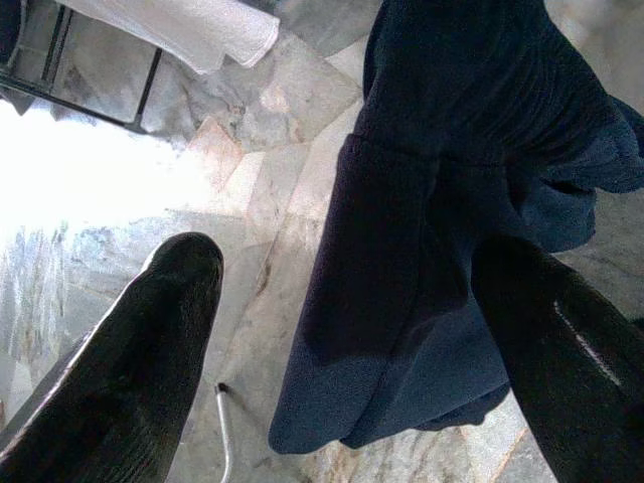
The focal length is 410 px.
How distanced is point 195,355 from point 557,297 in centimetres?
7.0

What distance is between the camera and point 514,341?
0.08 metres

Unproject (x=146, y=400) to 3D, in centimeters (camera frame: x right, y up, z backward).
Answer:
(-2.8, -2.5, -6.2)

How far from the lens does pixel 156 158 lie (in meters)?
1.25

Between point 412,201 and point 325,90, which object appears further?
point 325,90

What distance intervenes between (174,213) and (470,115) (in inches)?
46.48

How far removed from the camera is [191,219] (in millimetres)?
1134

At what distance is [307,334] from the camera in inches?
3.75

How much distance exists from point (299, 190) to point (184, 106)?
522 millimetres

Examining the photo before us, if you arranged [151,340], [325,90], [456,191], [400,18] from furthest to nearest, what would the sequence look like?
[325,90] → [456,191] → [400,18] → [151,340]

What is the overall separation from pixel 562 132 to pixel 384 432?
0.10 meters

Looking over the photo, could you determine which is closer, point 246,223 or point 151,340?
point 151,340

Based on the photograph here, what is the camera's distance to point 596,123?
116 mm

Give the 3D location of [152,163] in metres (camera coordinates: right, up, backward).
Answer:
(-0.539, 0.244, -1.261)

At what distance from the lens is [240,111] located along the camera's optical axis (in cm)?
107.7

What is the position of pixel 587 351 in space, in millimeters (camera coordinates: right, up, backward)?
(40, -17, -62)

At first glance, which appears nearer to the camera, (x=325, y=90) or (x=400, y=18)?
(x=400, y=18)

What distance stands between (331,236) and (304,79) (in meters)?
0.97

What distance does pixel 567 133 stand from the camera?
0.386 ft

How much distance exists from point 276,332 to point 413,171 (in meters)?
0.90

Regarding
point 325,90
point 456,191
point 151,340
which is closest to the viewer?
point 151,340

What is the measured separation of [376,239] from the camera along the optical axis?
8.8cm

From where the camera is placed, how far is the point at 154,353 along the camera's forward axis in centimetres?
6.3
